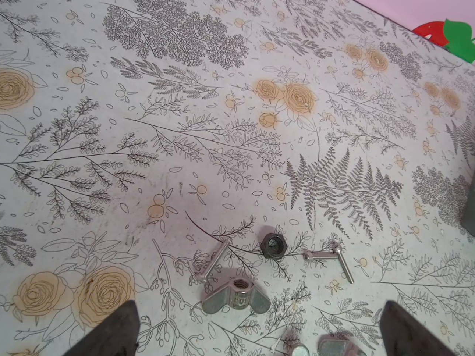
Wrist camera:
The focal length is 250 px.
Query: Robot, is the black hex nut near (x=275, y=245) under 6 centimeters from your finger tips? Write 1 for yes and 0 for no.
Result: 0
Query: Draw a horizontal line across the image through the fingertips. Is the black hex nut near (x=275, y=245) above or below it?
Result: above
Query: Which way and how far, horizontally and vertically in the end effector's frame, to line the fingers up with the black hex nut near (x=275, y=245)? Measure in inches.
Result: right 0.4 and down 2.9
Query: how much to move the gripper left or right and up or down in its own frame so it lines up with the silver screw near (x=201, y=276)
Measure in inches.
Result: left 1.9 and down 2.8
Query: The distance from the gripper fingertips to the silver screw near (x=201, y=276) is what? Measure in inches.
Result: 4.6
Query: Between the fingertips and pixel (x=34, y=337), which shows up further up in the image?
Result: the fingertips
